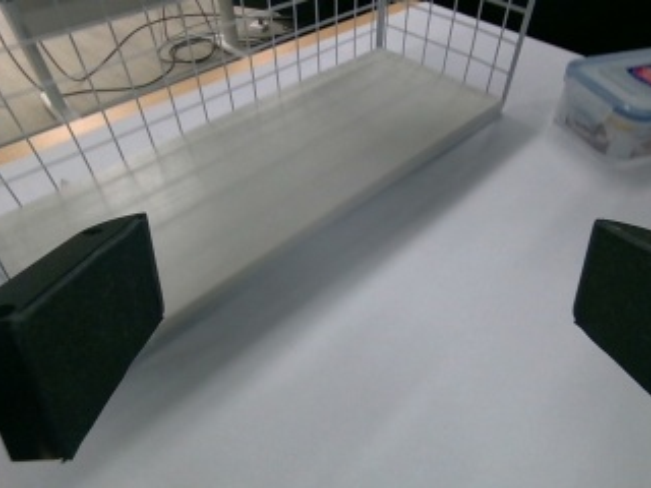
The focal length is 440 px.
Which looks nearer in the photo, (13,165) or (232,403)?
(232,403)

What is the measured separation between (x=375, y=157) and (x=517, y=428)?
209mm

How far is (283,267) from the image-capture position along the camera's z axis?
28.5cm

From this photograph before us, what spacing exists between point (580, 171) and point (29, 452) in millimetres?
386

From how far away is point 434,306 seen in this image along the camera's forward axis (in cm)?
26.3

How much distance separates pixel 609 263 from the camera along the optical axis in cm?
8.3

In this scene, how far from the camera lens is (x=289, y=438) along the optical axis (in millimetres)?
212

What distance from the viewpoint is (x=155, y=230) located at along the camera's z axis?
0.954 ft

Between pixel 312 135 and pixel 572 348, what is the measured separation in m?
0.241

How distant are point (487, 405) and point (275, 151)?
23.3cm

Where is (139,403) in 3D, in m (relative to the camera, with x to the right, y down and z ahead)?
(-0.094, 0.081, 0.226)

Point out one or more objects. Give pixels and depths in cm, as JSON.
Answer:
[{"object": "rack", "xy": [212, 194], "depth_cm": 31.4}]

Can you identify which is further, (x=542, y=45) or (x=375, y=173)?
(x=542, y=45)

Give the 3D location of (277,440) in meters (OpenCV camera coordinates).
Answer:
(-0.023, 0.094, 0.212)

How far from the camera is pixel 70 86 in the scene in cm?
175.2

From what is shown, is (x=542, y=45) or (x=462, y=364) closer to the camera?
(x=462, y=364)

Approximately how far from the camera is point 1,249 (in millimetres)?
283

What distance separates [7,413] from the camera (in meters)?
0.062
